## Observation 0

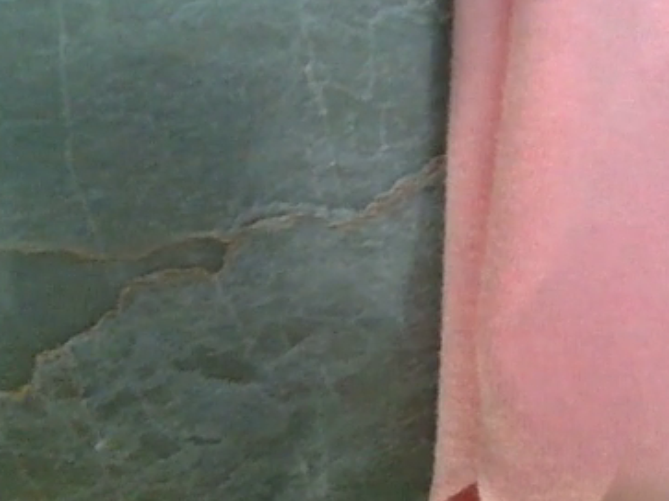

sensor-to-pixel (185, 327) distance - 8.7 cm
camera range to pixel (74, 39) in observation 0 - 8.0 cm
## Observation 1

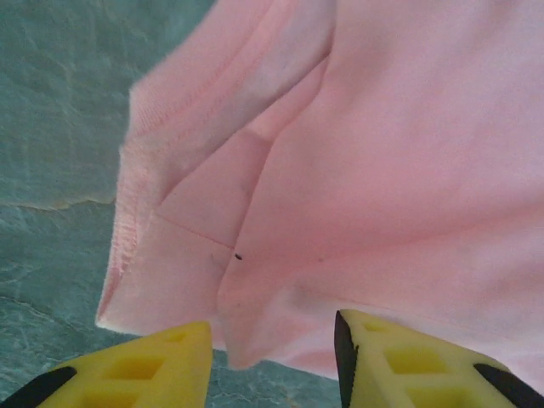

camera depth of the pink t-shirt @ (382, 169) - 12.4 cm
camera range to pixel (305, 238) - 12.8 cm
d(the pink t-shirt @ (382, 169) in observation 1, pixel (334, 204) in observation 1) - 2.2 cm
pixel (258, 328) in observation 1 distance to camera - 12.9 cm
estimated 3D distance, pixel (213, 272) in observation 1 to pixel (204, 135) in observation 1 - 5.2 cm
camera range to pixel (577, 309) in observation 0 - 9.7 cm
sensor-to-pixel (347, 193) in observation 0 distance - 9.0 cm
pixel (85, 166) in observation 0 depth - 8.2 cm
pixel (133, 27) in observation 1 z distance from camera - 11.2 cm
